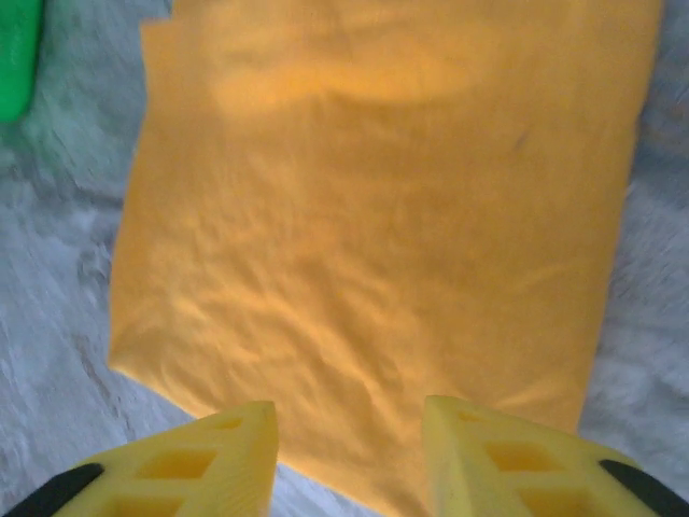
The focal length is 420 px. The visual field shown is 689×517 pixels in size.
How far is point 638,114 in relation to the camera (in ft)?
0.456

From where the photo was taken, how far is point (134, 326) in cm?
26.0

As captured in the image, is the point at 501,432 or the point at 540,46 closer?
the point at 501,432

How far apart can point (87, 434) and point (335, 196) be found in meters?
0.271

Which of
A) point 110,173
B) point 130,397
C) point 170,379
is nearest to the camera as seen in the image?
point 170,379

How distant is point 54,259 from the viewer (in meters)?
0.352

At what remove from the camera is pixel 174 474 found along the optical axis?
0.222 feet

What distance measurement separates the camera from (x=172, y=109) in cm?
25.1

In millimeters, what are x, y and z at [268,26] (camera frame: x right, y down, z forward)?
(-36, -108, 194)

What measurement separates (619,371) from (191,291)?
0.657ft

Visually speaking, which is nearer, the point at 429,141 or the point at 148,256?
the point at 429,141

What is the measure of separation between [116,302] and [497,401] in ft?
0.775

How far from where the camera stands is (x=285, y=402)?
7.55 inches

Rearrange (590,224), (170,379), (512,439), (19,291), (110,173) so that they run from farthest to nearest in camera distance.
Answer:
(19,291), (110,173), (170,379), (590,224), (512,439)

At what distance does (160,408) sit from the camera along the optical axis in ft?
0.861

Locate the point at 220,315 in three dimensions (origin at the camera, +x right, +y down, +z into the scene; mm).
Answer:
(-65, 29, 216)

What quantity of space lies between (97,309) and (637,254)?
33.2 cm

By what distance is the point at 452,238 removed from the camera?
0.514ft

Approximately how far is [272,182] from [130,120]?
0.557ft

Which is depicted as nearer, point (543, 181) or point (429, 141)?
point (543, 181)

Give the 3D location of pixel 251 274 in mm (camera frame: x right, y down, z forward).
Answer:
(-46, 7, 207)

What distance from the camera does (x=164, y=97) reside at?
25.5cm

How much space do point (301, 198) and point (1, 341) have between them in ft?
1.256
